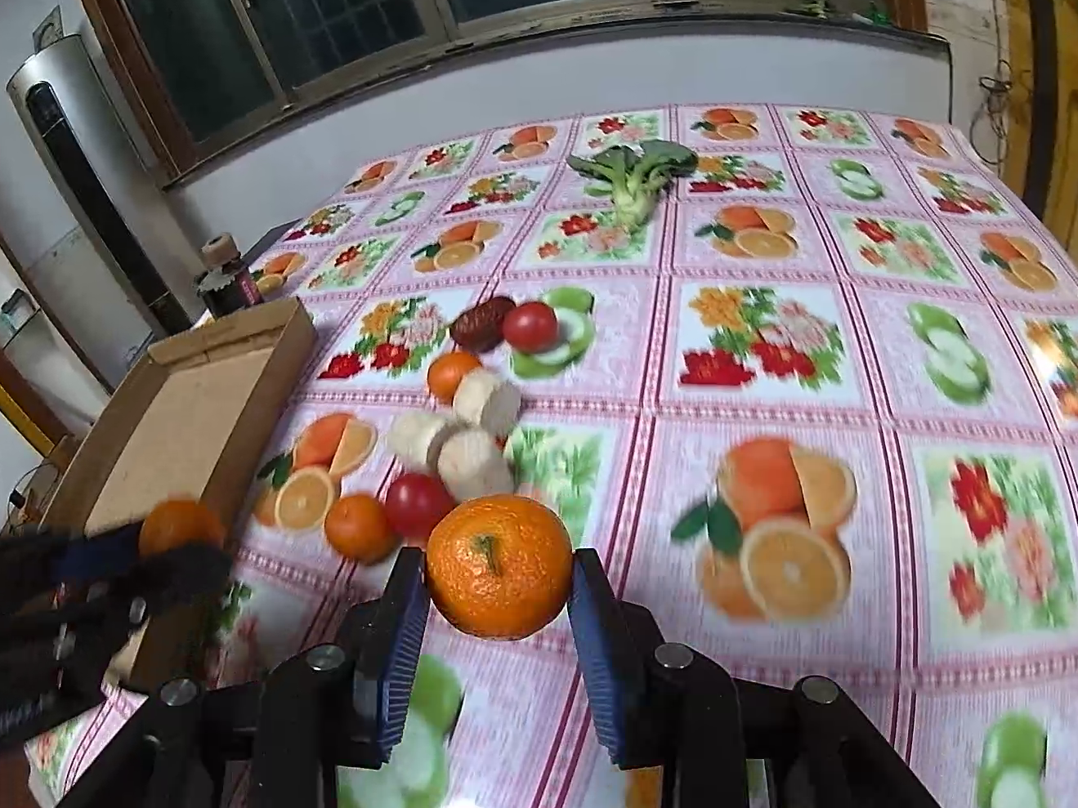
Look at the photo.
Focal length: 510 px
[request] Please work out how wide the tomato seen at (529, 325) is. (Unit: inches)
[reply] I'd estimate 1.2 inches.
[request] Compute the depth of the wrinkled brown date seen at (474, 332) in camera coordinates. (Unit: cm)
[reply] Approximately 29.7 centimetres.
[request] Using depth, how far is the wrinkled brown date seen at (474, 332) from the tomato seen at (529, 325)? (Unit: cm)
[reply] Close to 3.6 centimetres.
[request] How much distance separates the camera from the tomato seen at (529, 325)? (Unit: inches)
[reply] I'd estimate 11.0 inches.
